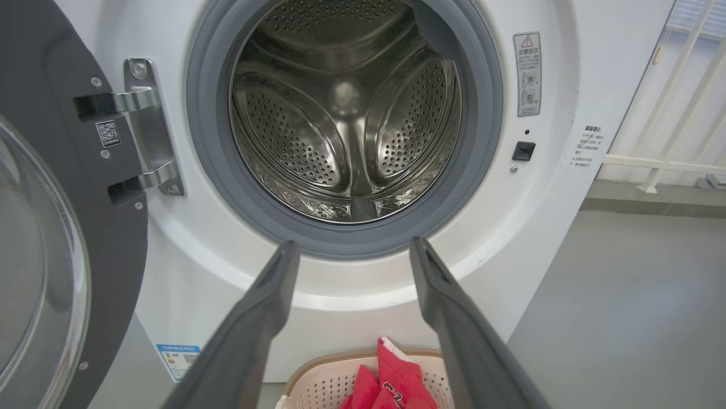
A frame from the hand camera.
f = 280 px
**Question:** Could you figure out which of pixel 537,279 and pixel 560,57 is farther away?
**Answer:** Pixel 537,279 is further.

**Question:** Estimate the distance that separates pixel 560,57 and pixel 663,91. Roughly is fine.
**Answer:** roughly 142 cm

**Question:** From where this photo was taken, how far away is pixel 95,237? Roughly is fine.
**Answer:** Close to 22 cm.

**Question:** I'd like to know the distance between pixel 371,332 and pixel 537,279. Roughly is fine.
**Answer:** 26 cm or so.

